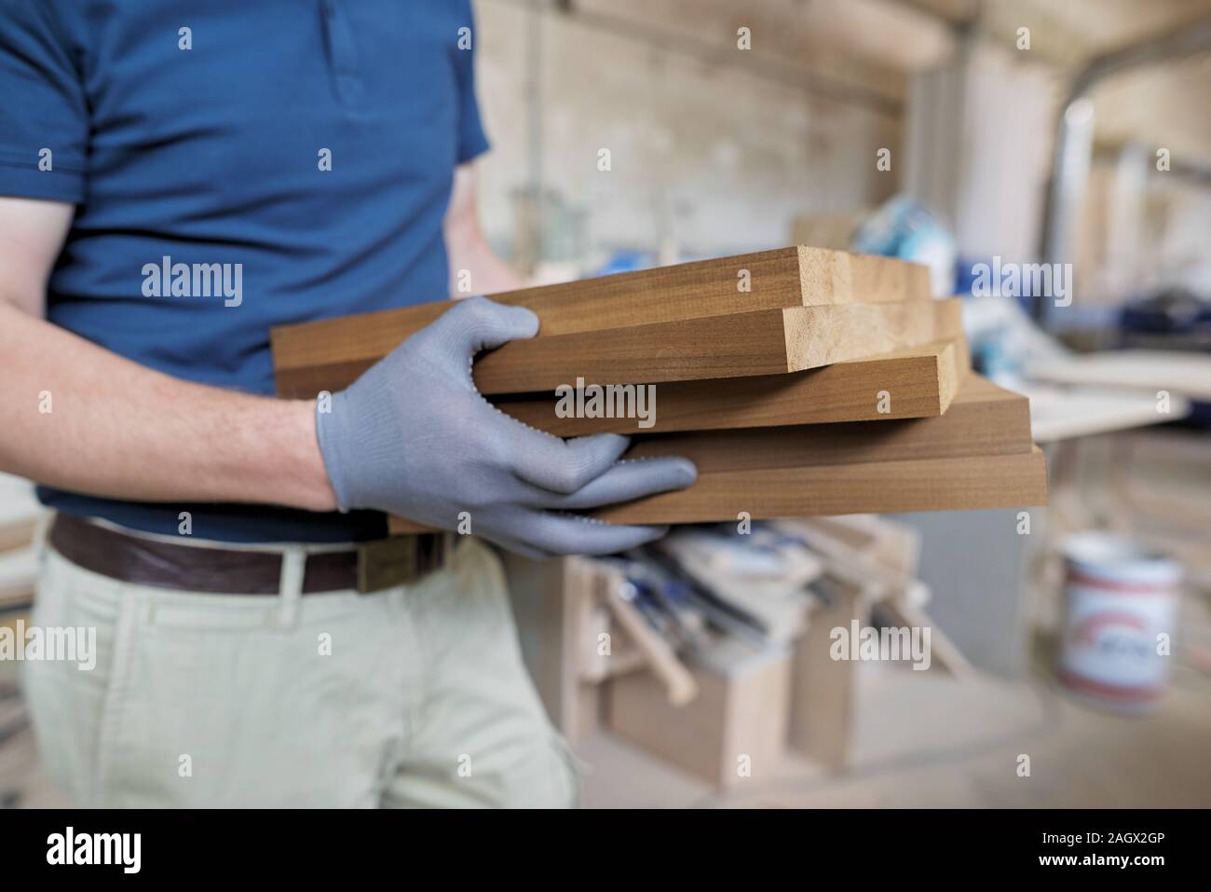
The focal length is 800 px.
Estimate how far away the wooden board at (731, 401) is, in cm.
57.1
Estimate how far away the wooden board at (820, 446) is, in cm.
60.7
